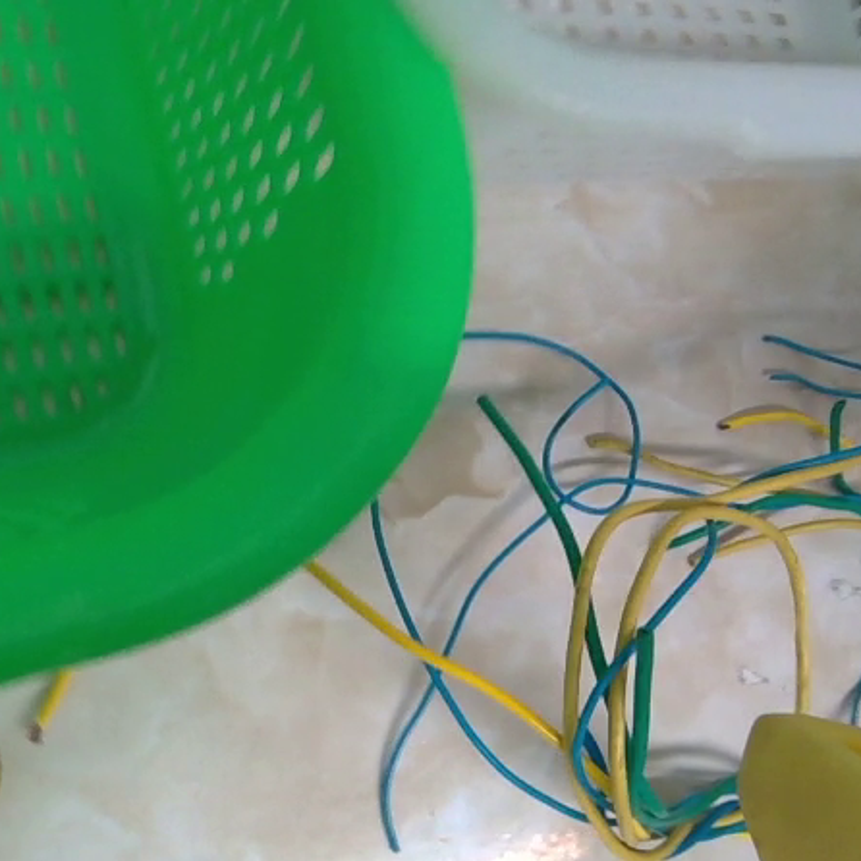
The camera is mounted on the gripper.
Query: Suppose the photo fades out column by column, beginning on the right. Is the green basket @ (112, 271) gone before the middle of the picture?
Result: no
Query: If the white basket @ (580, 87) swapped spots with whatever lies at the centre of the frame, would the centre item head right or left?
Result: right
